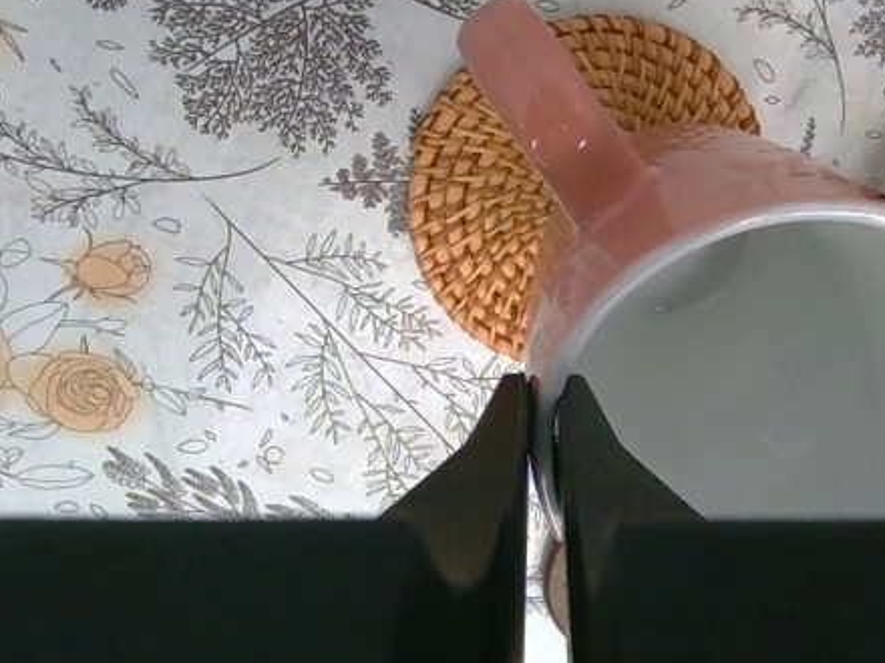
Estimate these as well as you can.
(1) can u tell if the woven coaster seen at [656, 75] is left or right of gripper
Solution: Right
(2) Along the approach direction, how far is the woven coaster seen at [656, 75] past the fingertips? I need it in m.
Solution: About 0.111 m
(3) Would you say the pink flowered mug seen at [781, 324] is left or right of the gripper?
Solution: Right
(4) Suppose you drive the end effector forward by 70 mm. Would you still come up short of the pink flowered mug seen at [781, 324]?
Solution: No
